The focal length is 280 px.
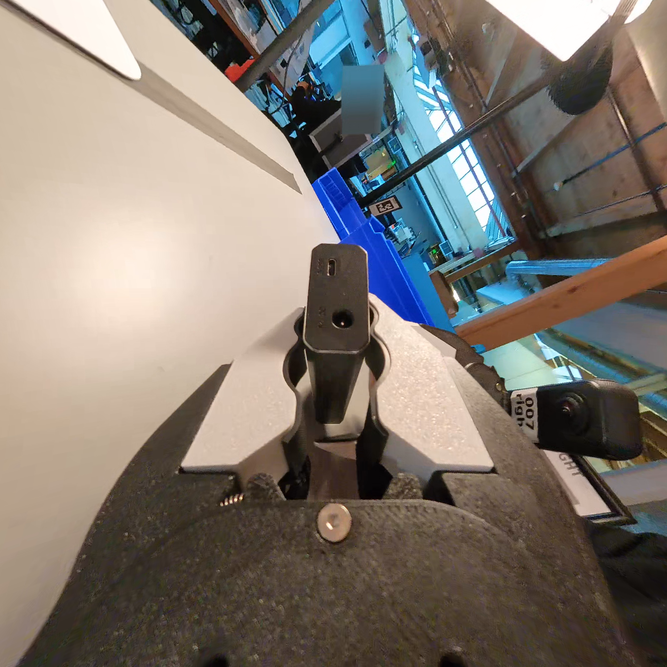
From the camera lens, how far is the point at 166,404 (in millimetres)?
138

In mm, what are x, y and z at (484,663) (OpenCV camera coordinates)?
(20, 43, 37)

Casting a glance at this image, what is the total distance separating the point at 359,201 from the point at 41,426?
5.324 ft

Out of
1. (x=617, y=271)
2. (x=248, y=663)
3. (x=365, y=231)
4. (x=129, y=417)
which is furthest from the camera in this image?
(x=617, y=271)

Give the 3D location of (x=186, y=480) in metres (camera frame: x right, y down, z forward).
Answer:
(-0.032, 0.032, 0.061)

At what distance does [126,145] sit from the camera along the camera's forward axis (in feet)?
0.631

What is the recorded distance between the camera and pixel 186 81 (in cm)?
32.1

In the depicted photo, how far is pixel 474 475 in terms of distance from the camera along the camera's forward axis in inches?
2.44

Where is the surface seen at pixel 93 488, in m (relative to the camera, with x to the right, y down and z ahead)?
(-0.086, 0.056, 0.101)

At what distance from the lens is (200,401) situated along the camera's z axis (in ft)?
0.262

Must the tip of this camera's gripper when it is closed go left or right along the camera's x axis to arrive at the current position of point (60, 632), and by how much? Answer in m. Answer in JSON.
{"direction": "left", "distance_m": 0.041}

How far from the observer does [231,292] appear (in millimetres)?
221

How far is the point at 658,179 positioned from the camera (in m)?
2.784

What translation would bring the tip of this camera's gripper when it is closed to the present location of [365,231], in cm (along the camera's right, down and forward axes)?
(5.6, -16.2, 33.6)

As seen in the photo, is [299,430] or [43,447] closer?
[299,430]

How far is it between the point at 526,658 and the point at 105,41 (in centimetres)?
38.2

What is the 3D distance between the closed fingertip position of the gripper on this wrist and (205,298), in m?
0.097

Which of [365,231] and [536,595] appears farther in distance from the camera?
[365,231]

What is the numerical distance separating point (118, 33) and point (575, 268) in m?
4.515

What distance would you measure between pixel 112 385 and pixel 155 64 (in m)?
0.339

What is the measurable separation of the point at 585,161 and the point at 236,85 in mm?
4947

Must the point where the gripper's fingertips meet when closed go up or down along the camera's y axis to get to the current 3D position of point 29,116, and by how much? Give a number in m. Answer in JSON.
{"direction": "up", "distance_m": 0.094}

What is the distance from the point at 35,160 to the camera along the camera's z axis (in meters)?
0.134

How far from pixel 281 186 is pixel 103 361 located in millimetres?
425

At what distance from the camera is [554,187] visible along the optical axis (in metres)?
4.300

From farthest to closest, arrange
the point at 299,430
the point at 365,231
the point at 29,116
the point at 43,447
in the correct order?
1. the point at 365,231
2. the point at 29,116
3. the point at 43,447
4. the point at 299,430

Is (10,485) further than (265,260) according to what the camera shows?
No
